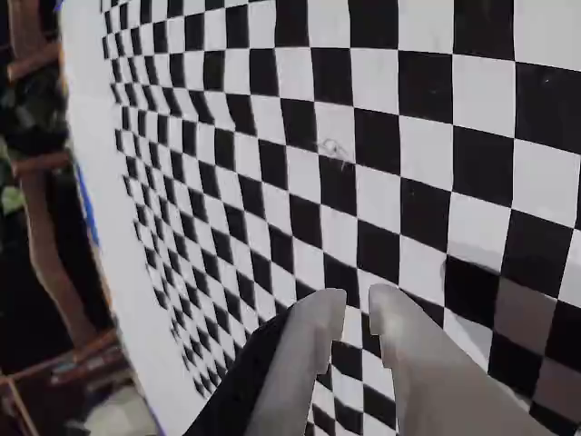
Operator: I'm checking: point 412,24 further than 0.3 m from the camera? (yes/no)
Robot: no
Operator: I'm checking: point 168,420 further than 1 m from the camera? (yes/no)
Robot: no
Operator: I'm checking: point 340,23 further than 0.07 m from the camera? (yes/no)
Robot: yes
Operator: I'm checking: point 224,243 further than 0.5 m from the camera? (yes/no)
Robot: no
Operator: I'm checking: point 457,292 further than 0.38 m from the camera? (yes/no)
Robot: no
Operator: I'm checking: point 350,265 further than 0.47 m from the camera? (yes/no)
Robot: no
